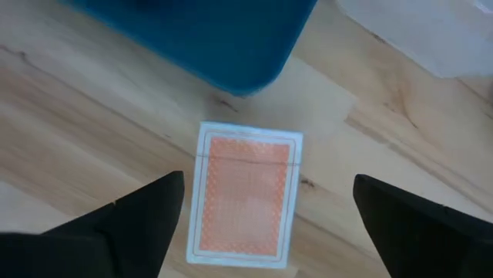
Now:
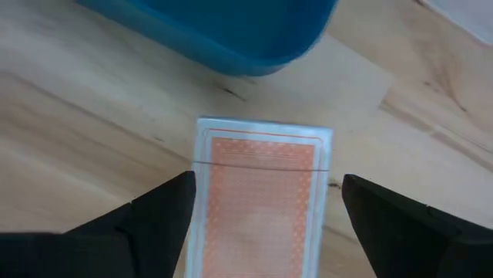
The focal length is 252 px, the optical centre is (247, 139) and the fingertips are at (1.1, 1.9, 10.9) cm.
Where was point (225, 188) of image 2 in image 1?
[220, 176]
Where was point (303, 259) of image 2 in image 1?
[279, 234]
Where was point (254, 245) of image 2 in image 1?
[241, 221]
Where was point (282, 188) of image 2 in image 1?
[263, 177]
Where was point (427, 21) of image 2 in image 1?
[385, 52]
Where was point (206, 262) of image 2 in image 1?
[204, 231]
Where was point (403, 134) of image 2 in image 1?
[363, 144]
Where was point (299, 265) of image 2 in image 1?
[275, 238]
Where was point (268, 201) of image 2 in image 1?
[253, 187]
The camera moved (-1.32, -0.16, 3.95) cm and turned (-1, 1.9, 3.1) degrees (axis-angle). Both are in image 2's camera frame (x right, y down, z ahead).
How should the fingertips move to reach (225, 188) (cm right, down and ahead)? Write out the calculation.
Match in image 1: (220, 176)
Lens distortion: small
Corrected for the turn = (220, 176) rotated by (1, -1.9, -3.1) degrees = (214, 173)
Parallax in y = 173 - 188 = -15 px
Pixels from centre = 173 - 139 = 34 px
Depth = (focal length × move down - pixels from centre × move ahead) / parallax = (252 × (-0.16) - 34 × 3.95) / (-15) = (-40.32 - 134.3) / (-15) = -174.62 / (-15) = 11.6 cm
Right of the camera = (x - centre x) × depth / focal length = (225 - 247) × 11.6 / 252 = -1.0 cm
Down from the camera = (y - centre y) × depth / focal length = (188 - 139) × 11.6 / 252 = 2.3 cm
Offset = (right, down, depth) - fingertips = (-1.0, 2.3, 11.6) - (1.1, 1.9, 10.9) = (-2.1, 0.4, 0.7) cm
If I closed now, would that point be between the fingertips? maybe
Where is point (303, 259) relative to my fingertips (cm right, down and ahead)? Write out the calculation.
Match in image 1: (279, 234)
Lens distortion: small
Corrected for the turn = (279, 234) rotated by (1, -1.9, -3.1) degrees = (275, 227)
Parallax in y = 227 - 259 = -32 px
Pixels from centre = 227 - 139 = 88 px
Depth = (focal length × move down - pixels from centre × move ahead) / parallax = (252 × (-0.16) - 88 × 3.95) / (-32) = (-40.32 - 347.6) / (-32) = -387.92 / (-32) = 12.1 cm
Right of the camera = (x - centre x) × depth / focal length = (303 - 247) × 12.1 / 252 = 2.7 cm
Down from the camera = (y - centre y) × depth / focal length = (259 - 139) × 12.1 / 252 = 5.8 cm
Offset = (right, down, depth) - fingertips = (2.7, 5.8, 12.1) - (1.1, 1.9, 10.9) = (1.6, 3.9, 1.2) cm
If I closed now, would that point be between the fingertips? no
